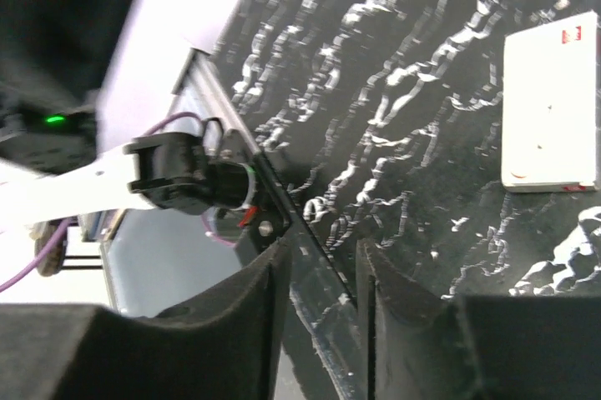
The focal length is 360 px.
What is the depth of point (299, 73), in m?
0.458
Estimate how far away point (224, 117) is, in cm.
56.8
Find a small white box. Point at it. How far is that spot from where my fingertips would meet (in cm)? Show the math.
Where the fingertips would meet: pixel (322, 246), depth ≈ 14.9 cm
Small white box: pixel (547, 156), depth ≈ 23.6 cm
Forward = object depth − fingertip depth = 23.6 − 14.9 = 8.7 cm
Right of the fingertips ≈ 14.4 cm
Down from the fingertips ≈ -4.9 cm
Total distance = √(forward² + right² + down²) = √(8.7² + 14.4² + (-4.9)²) = 17.5 cm
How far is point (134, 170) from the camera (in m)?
0.385
